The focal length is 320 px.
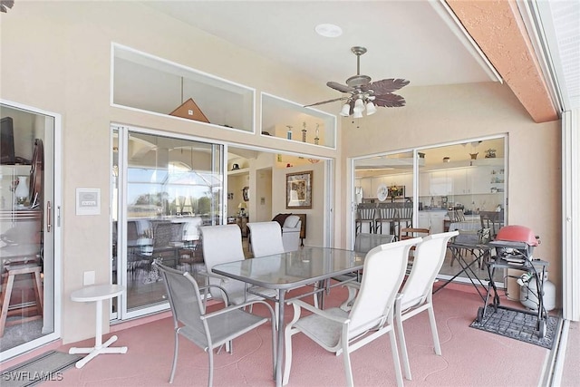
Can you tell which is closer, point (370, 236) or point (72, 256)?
point (72, 256)

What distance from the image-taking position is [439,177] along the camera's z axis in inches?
187

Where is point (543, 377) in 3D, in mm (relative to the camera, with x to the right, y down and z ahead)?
(1785, 1296, 2250)

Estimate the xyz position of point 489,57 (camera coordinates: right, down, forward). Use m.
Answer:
(1.35, -0.92, 2.16)

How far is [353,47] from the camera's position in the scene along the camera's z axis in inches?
136

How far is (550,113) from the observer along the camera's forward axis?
3402 mm

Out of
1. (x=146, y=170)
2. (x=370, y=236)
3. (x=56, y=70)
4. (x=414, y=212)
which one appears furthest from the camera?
(x=414, y=212)

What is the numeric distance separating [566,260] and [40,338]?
5070mm

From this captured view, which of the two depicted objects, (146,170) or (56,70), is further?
(146,170)

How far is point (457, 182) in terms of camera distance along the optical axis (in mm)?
4574

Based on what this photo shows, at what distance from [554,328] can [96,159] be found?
4.63 meters

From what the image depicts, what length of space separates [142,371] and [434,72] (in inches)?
170

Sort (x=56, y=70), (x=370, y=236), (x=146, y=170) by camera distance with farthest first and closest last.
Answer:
(x=370, y=236)
(x=146, y=170)
(x=56, y=70)

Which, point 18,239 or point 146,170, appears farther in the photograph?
point 146,170

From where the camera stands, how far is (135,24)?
322 centimetres

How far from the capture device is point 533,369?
236 centimetres

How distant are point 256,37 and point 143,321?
3.35 m

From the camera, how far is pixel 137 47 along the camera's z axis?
3.25 metres

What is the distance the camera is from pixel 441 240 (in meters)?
2.43

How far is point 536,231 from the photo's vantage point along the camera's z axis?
3.75m

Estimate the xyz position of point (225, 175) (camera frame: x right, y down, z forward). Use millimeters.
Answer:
(-836, -234, 4121)

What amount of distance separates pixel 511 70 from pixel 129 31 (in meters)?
3.41

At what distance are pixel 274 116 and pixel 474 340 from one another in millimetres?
3704
